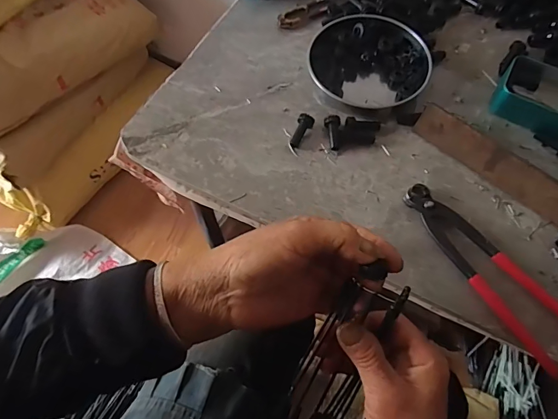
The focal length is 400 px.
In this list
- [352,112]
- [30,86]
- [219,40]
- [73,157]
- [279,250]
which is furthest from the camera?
[73,157]

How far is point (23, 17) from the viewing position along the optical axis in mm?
949

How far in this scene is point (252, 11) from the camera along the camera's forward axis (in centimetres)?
53.5

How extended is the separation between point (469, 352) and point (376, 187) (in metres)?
0.864

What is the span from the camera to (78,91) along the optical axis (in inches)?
42.27

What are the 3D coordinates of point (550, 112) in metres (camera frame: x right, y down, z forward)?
(0.309, -0.110, 0.438)

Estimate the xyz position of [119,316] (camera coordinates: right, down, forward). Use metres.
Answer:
(-0.095, 0.063, 0.243)

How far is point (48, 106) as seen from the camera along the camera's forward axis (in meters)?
1.023

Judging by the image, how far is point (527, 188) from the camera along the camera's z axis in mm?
397

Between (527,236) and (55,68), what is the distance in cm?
106.4

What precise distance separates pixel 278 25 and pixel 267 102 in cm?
13.3

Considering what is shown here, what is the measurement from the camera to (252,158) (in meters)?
0.426

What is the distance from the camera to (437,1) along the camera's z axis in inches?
20.92

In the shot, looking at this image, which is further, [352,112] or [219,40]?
[219,40]

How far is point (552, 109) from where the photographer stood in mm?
436

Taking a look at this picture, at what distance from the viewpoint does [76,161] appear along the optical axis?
1.159 m

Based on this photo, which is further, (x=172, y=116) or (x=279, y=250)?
(x=172, y=116)

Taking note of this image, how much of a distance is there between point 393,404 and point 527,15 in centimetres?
53.5

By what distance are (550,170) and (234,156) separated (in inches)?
13.65

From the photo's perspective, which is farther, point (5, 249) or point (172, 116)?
point (5, 249)

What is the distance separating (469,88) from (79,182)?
3.568 feet

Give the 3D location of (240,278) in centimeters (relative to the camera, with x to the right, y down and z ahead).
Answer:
(-2.4, 4.3, 25.0)

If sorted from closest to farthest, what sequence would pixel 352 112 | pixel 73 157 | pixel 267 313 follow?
pixel 267 313 < pixel 352 112 < pixel 73 157
